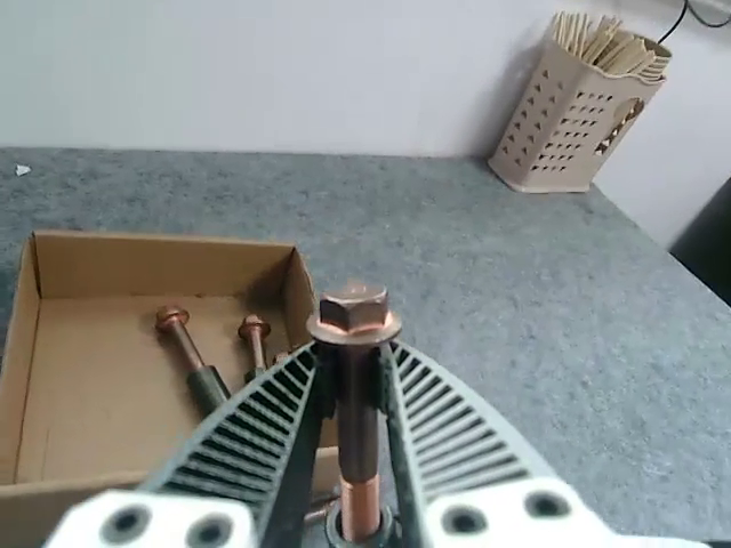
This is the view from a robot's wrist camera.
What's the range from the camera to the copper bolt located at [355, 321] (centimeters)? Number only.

11.3

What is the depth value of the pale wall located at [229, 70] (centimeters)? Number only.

42.2

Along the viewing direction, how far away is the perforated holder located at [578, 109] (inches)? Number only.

19.5

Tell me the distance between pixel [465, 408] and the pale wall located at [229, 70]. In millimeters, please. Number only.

396

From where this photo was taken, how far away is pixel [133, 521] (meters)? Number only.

0.076

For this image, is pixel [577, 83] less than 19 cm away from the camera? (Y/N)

N

